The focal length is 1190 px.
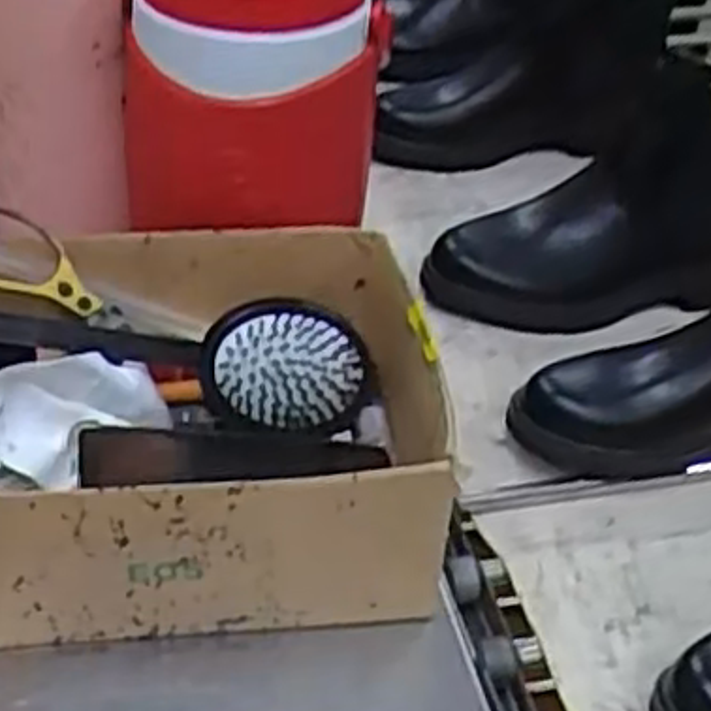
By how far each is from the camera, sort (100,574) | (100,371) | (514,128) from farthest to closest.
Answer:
1. (514,128)
2. (100,371)
3. (100,574)

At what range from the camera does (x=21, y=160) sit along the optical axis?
757 millimetres

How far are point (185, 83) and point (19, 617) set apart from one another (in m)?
0.307

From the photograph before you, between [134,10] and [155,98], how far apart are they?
50 millimetres

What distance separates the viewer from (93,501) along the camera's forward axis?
1.636 feet

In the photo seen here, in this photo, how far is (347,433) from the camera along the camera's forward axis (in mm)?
624

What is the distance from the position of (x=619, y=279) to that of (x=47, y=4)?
1.331ft

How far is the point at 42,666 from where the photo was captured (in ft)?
1.824

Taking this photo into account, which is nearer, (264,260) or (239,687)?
(239,687)

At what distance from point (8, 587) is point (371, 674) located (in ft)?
0.575

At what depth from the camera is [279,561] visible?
1.773 ft

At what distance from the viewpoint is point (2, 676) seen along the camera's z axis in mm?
551

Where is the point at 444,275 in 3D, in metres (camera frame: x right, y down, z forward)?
(0.060, -0.053, 0.830)

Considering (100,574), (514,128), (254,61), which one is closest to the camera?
(100,574)

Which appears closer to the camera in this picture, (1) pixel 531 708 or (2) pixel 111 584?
(2) pixel 111 584

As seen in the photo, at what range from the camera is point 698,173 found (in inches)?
32.37

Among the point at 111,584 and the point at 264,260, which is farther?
the point at 264,260

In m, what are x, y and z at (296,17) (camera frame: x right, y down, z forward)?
(-0.031, -0.169, 0.624)

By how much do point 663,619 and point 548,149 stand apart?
46.6 centimetres

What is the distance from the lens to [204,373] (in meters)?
0.634

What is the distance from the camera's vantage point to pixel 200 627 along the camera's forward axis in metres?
0.564

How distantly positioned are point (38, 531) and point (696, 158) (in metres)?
0.521

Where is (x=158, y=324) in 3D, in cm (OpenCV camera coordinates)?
(-10.6, -1.7, 64.5)
